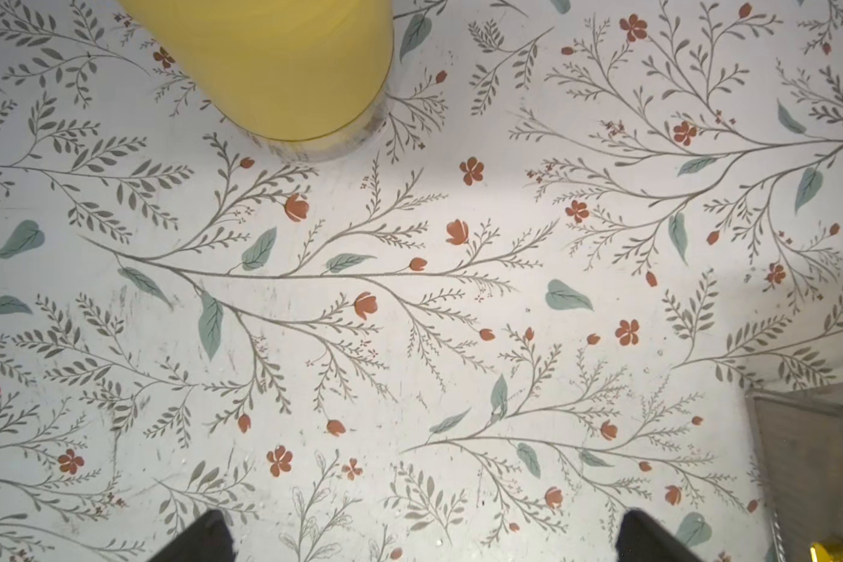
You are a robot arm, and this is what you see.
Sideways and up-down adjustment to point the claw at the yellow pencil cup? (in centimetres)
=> Left by 5.0 cm and up by 10.5 cm.
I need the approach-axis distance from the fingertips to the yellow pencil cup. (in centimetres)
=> Approximately 9.4 cm.
